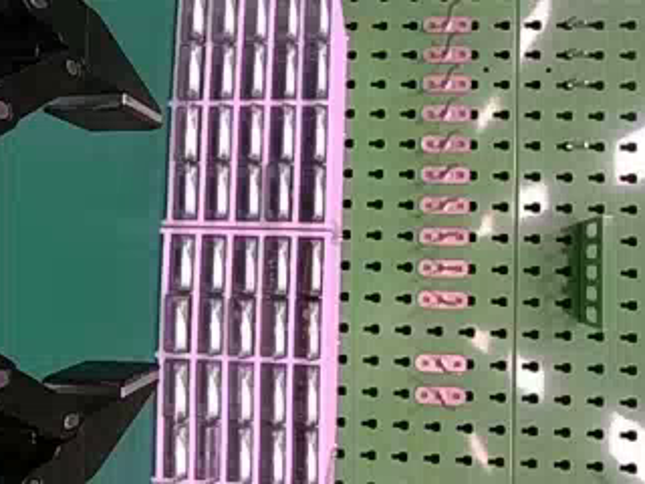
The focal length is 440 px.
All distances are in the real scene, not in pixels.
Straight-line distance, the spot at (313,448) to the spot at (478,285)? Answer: 34.1 centimeters
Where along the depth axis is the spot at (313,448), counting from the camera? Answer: 54.2 centimeters
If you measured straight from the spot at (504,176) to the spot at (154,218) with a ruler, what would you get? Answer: 53.0 centimeters
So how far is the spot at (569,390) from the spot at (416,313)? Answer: 26.0 centimeters
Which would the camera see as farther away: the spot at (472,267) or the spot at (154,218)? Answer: the spot at (472,267)
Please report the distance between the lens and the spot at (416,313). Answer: 67.5 centimeters
